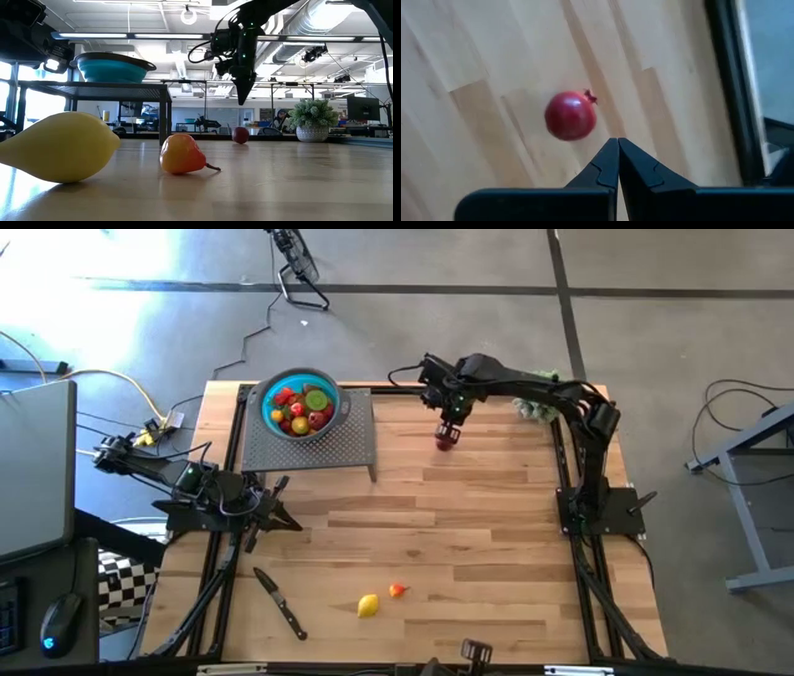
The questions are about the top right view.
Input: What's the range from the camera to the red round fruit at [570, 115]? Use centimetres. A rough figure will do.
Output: Around 19 cm
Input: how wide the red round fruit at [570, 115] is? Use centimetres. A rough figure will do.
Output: Around 5 cm
